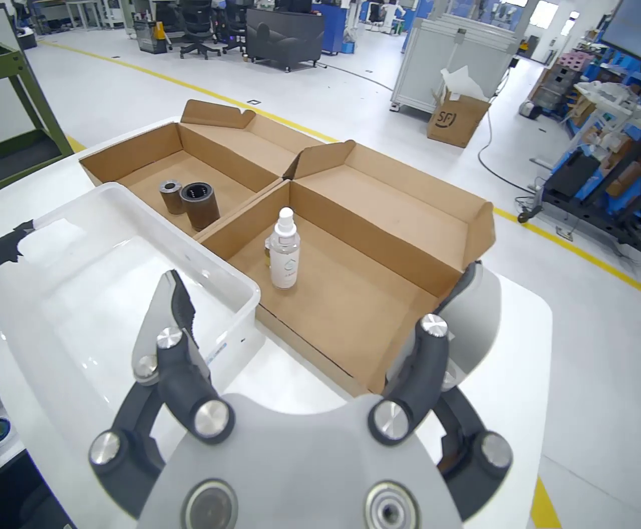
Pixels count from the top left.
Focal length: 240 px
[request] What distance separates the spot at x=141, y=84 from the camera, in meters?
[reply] 2.27 metres.
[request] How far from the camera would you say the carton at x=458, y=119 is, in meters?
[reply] 1.93 metres.
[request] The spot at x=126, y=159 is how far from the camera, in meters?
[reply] 0.47 metres.
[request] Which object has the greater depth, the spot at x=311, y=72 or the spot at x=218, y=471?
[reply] The spot at x=311, y=72.
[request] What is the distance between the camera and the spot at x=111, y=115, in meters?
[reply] 1.81 metres.
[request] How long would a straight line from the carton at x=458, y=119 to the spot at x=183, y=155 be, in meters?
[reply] 2.22 metres.
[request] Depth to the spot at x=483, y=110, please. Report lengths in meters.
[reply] 1.82 metres.
